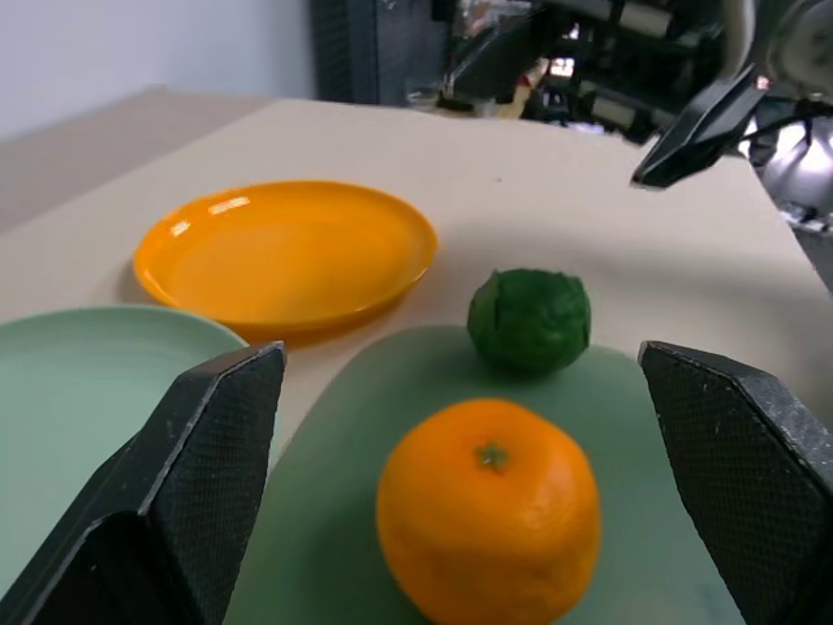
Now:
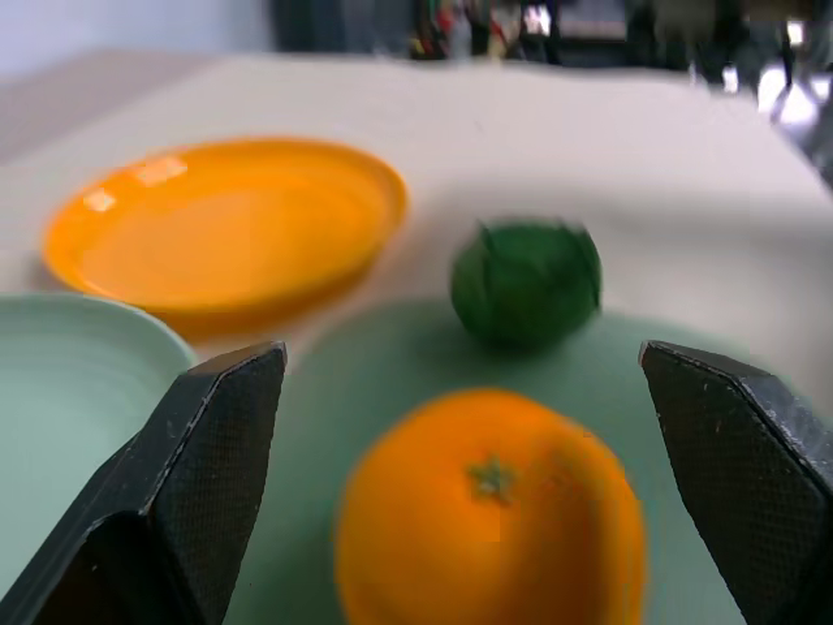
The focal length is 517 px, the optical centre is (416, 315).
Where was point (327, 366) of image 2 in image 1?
[365, 377]
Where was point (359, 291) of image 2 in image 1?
[392, 318]
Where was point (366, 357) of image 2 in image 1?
[397, 372]
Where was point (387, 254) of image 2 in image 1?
[416, 289]
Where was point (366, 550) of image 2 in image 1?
[403, 496]
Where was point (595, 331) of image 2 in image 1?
[584, 363]
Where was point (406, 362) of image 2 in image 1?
[429, 378]
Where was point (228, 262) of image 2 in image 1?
[283, 287]
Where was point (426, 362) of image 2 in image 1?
[445, 380]
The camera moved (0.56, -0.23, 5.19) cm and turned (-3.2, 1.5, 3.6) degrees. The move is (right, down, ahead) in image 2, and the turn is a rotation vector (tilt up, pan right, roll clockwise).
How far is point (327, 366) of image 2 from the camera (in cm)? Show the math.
Match in image 1: (365, 377)
Lens distortion: small
Corrected for the turn = (365, 377) rotated by (3.2, -1.5, -3.6) degrees = (355, 352)
Parallax in x = 355 - 327 = 28 px
Pixels from centre = 355 - 416 = -61 px
Depth = (focal length × move right - pixels from centre × move ahead) / parallax = (517 × 0.56 - (-61) × 5.19) / 28 = (289.52 - (-316.59)) / 28 = 606.11 / 28 = 21.6 cm
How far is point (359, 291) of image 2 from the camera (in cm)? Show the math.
Match in image 1: (392, 318)
Lens distortion: small
Corrected for the turn = (392, 318) rotated by (3.2, -1.5, -3.6) degrees = (378, 291)
Parallax in x = 378 - 359 = 19 px
Pixels from centre = 378 - 416 = -38 px
Depth = (focal length × move right - pixels from centre × move ahead) / parallax = (517 × 0.56 - (-38) × 5.19) / 19 = (289.52 - (-197.22)) / 19 = 486.74 / 19 = 25.6 cm
